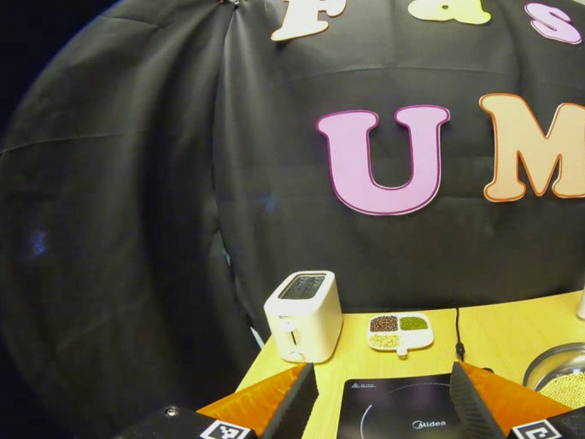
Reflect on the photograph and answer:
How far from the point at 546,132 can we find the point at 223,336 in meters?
1.123

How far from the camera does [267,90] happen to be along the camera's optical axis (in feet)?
2.271

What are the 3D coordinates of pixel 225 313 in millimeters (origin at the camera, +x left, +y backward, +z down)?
(226, -787, 311)

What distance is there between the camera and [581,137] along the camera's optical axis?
365mm

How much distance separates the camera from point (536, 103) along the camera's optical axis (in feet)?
1.339

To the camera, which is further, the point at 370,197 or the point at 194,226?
the point at 194,226

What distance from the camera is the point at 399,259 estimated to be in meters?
0.623

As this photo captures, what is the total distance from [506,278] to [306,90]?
77.7cm

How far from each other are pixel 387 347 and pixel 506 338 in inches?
11.09

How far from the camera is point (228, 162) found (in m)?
0.759

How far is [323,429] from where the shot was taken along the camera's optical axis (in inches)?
12.19

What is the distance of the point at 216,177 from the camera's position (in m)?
0.783

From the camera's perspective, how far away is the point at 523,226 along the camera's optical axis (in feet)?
1.605

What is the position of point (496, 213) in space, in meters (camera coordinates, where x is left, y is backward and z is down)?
(-0.473, -0.511, -0.027)

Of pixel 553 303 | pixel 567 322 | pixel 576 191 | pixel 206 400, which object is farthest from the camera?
pixel 206 400

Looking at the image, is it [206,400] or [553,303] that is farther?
[206,400]

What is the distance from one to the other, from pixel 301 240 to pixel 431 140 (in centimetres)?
42.6

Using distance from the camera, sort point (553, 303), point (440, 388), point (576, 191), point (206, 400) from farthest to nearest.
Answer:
point (206, 400)
point (553, 303)
point (576, 191)
point (440, 388)

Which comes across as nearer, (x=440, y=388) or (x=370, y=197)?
(x=440, y=388)

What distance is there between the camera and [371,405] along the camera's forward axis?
0.307 metres

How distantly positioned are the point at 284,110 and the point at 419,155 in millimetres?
373

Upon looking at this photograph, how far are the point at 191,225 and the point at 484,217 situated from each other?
764 mm

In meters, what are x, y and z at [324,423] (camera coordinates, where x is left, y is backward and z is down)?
(-0.018, -0.324, 0.366)
